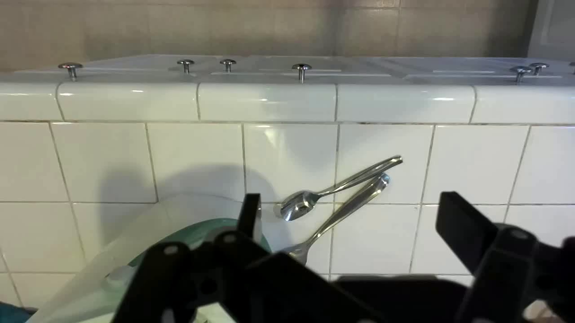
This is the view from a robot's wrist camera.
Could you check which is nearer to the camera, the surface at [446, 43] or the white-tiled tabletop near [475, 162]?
the white-tiled tabletop near [475, 162]
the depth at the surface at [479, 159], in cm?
approx. 39.6 cm
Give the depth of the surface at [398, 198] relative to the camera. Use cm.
approx. 41.7 cm
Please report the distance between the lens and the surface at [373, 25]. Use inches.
approx. 47.6 in
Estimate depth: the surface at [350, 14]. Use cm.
approx. 119.6 cm
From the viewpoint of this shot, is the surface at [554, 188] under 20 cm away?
nope
